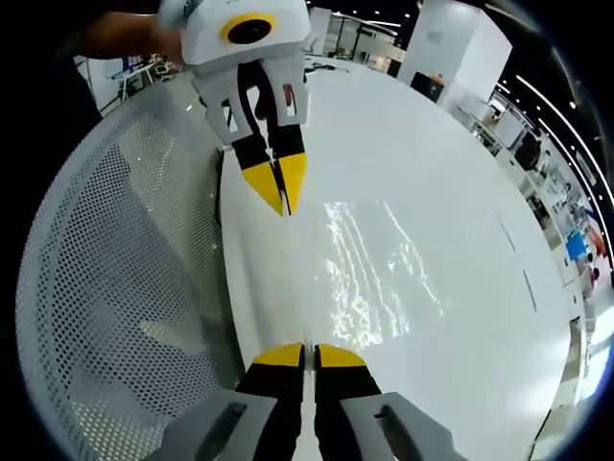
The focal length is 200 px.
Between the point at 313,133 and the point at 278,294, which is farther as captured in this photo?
the point at 313,133

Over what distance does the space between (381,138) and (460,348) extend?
16.17 inches

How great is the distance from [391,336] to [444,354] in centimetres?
8.3

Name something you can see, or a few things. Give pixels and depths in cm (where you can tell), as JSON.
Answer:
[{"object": "chair", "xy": [124, 289]}, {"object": "table", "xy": [432, 173], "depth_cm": 34.3}, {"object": "bag", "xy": [375, 269], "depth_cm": 21.3}]

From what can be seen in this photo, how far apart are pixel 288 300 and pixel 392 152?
34.7cm

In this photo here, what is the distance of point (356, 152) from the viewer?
321 mm

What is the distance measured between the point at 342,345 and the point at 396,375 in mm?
68

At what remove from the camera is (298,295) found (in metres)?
0.187

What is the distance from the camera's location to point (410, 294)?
20.4 cm

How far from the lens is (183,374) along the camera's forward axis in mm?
103

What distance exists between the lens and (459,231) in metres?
0.272

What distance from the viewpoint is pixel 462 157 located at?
451 millimetres

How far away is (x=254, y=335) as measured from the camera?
0.531ft

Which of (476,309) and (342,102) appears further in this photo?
(342,102)

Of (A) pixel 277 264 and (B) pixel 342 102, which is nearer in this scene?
(A) pixel 277 264

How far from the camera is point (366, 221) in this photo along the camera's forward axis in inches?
9.61

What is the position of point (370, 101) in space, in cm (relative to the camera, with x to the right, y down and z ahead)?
(20.7, -48.0, 51.1)

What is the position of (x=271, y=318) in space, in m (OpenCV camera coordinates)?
(-0.031, 0.063, 0.172)
